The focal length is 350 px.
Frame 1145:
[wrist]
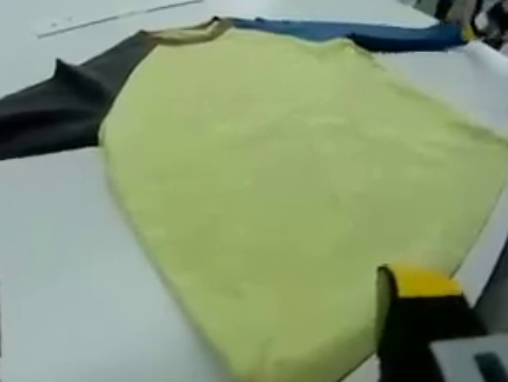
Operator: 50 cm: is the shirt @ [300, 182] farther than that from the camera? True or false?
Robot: false
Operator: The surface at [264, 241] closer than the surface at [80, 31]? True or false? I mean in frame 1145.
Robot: true
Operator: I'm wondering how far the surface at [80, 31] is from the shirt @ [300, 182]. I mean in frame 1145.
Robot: about 40.0 cm
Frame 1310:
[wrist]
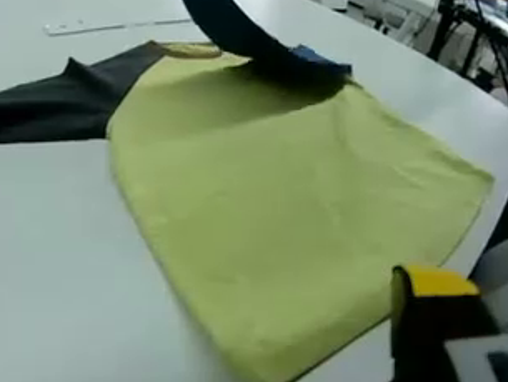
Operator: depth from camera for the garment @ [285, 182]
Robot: about 29.6 cm
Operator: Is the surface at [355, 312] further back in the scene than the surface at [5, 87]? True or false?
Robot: false
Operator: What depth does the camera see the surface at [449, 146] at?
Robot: about 41.7 cm
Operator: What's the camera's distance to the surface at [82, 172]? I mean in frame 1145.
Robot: about 25.1 cm
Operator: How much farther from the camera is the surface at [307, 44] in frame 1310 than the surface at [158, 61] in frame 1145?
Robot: 21.8 cm
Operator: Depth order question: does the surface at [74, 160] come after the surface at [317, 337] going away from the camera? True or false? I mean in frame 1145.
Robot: true
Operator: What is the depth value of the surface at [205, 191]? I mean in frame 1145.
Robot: about 25.1 cm
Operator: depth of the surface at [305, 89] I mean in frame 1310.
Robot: about 43.6 cm
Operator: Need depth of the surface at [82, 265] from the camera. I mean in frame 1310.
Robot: about 19.9 cm
